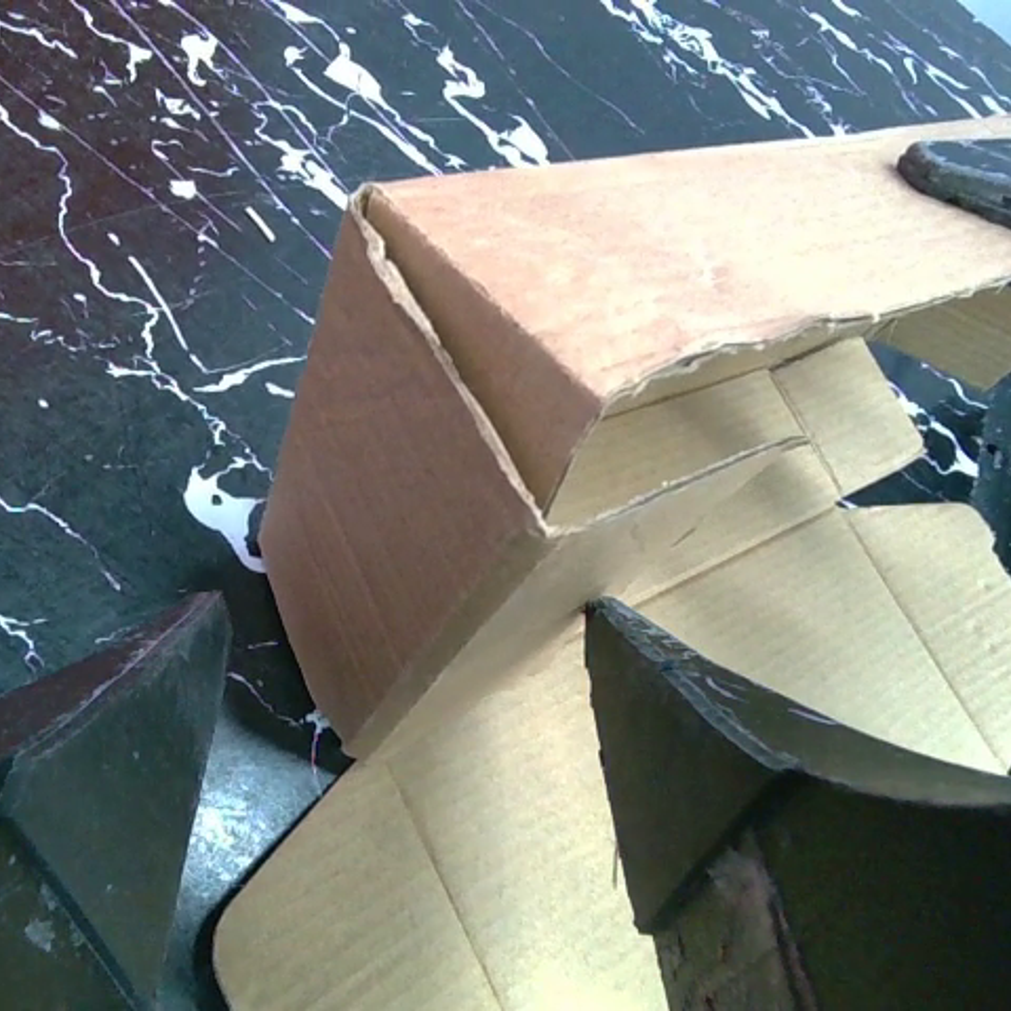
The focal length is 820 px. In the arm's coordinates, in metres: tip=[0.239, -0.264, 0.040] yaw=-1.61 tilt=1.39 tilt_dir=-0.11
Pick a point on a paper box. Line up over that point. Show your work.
Paper box: at (592, 378)
Where the gripper would land: (401, 619)
Error right in the image ~ -0.007 m, after correcting for the viewing angle (in raw pixels, the point is right of the landing spot)
Error up in the image ~ -0.002 m
Image right, in the arm's axes = (cos(yaw), sin(yaw)) = (cos(-1.61), sin(-1.61)) = (-0.039, -0.999)
Image up, in the arm's axes = (-sin(yaw), cos(yaw)) = (0.999, -0.039)
Move = error right * image right + error up * image up = -0.007 * (-0.039, -0.999) + (-0.002) * (0.999, -0.039) = (-0.002, 0.007) m
New position = tip + move = (0.239, -0.264) + (-0.002, 0.007) = (0.237, -0.257) m
Distance to move = sqrt((-0.002)**2 + 0.007**2) = 0.007 m
Lined up before the move (within 0.02 m)? 0.007 < 0.02, so yes
